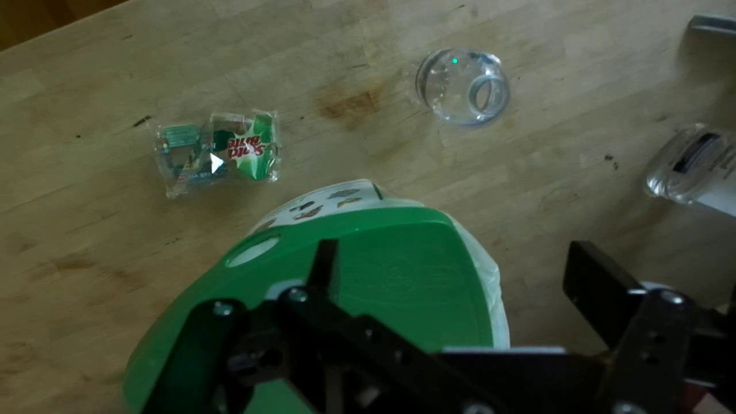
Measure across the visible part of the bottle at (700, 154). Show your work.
Actual size ≈ 10.0 cm
Opposite edges: (689, 203), (708, 125)
Size in the image = sqrt((708 - 689)^2 + (203 - 125)^2) = 80 px
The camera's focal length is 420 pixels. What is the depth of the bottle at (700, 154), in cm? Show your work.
Distance from the camera = focal length * actual size / size in the image = 420 * 10.0 / 80 = 52.5 cm
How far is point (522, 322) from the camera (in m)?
0.60
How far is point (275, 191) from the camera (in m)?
0.49
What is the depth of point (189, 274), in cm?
51.0
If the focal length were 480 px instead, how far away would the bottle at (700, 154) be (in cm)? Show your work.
Distance from the camera = focal length * actual size / size in the image = 480 * 10.0 / 80 = 60.0 cm
